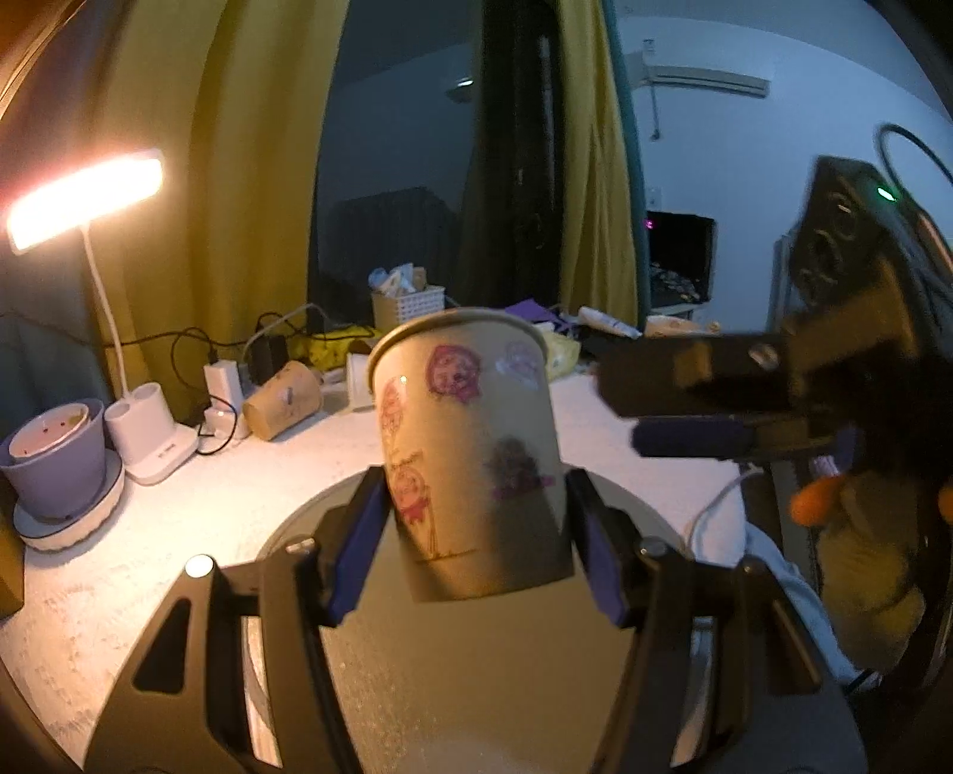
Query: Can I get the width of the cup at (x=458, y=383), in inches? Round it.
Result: ~2 in.
